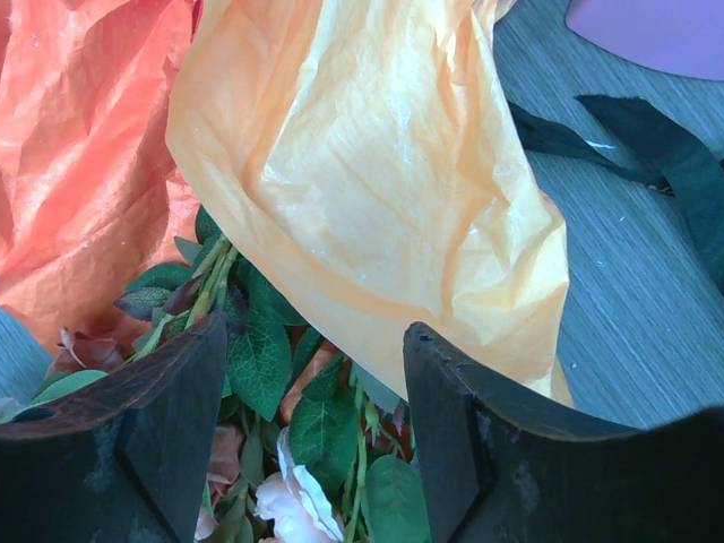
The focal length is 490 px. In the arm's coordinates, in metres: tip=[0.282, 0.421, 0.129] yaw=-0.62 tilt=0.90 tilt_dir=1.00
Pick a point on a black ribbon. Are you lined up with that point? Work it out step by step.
Black ribbon: pixel (698, 178)
Spot straight below the gripper: (320, 320)
Offset right in the picture ~ 0.170 m
Offset up in the picture ~ 0.063 m
Picture right, in the arm's axes = (cos(yaw), sin(yaw)) = (cos(-0.62), sin(-0.62)) = (0.814, -0.581)
Picture up, in the arm's axes = (-sin(yaw), cos(yaw)) = (0.581, 0.814)
Move = offset right * picture right + offset up * picture up = 0.170 * (0.814, -0.581) + 0.063 * (0.581, 0.814) = (0.175, -0.047) m
Target = tip + move = (0.282, 0.421) + (0.175, -0.047) = (0.457, 0.374) m
Distance to move = sqrt(0.175**2 + (-0.047)**2) = 0.181 m
Lined up (within 0.02 m)? 0.181 >= 0.02, so no
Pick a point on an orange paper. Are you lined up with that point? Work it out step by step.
Orange paper: pixel (5, 91)
Spot straight below the gripper: (320, 320)
Offset right in the picture ~ -0.164 m
Offset up in the picture ~ 0.111 m
Picture right, in the arm's axes = (cos(yaw), sin(yaw)) = (cos(-0.62), sin(-0.62)) = (0.814, -0.581)
Picture up, in the arm's axes = (-sin(yaw), cos(yaw)) = (0.581, 0.814)
Move = offset right * picture right + offset up * picture up = -0.164 * (0.814, -0.581) + 0.111 * (0.581, 0.814) = (-0.069, 0.186) m
Target = tip + move = (0.282, 0.421) + (-0.069, 0.186) = (0.213, 0.607) m
Distance to move = sqrt((-0.069)**2 + 0.186**2) = 0.198 m
Lined up (within 0.02 m)? 0.198 >= 0.02, so no
